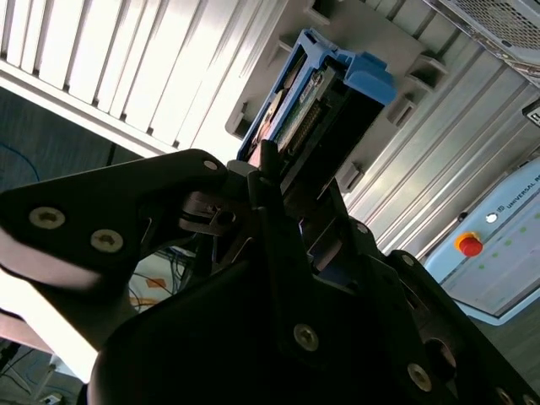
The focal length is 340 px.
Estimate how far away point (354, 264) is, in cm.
10.7
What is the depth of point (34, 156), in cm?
139.6
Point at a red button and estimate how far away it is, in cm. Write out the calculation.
Position in the image: (471, 246)
Endpoints: (463, 239), (478, 254)
Span in pixels = √((478 − 463)² + (254 − 239)²) = 21 px
Real span ≈ 3.0 cm
Distance from the camera = focal length × real span / span in pixels = 340 × 3.0 / 21 = 48.6 cm
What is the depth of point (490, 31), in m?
0.33
